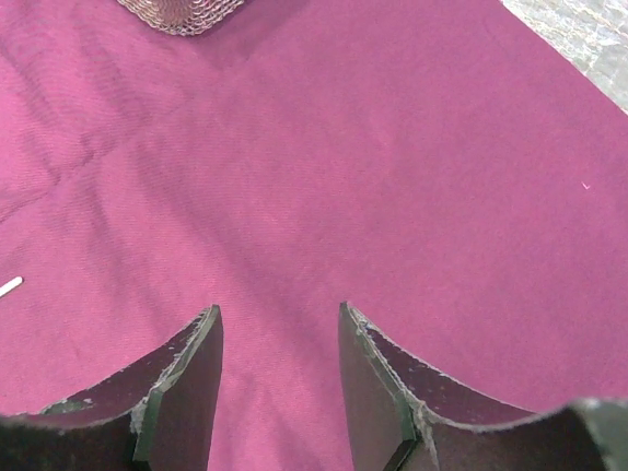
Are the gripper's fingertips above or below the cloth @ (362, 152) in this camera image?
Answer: below
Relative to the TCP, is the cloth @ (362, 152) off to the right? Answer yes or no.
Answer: yes
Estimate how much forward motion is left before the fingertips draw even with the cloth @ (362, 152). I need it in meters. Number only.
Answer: 0.161
